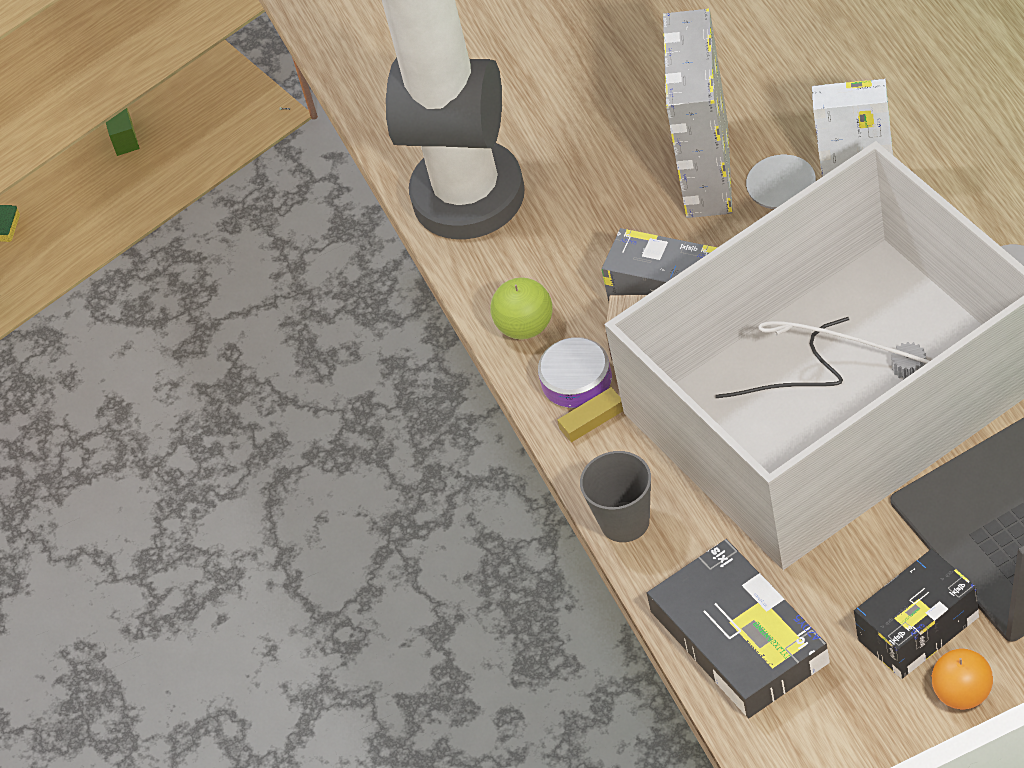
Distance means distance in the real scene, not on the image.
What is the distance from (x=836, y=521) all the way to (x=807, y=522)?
0.052 meters

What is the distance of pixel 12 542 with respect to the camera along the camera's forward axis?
16.655 feet

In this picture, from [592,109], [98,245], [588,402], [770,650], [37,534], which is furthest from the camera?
[98,245]

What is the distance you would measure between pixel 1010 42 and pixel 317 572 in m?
1.414

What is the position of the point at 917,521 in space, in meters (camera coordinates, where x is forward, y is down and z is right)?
(3.713, 0.155, 0.457)

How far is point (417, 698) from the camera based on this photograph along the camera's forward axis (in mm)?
4785

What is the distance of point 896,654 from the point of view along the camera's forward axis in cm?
357.0

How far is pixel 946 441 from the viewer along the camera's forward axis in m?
3.761

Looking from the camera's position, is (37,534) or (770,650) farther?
(37,534)

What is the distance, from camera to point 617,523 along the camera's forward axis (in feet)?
12.245

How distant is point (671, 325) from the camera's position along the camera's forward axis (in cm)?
382.0

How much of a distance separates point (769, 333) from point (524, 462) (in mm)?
1144

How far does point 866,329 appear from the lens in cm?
390.2

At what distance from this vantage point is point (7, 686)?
491.3 centimetres

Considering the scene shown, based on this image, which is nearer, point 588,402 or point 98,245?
point 588,402

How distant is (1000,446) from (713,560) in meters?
0.361

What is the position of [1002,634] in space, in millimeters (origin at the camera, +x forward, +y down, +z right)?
(3613, 275, 538)

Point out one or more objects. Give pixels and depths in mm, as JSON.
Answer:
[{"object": "cup", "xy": [618, 494], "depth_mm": 3795}, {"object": "box", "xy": [738, 628], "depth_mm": 3629}]
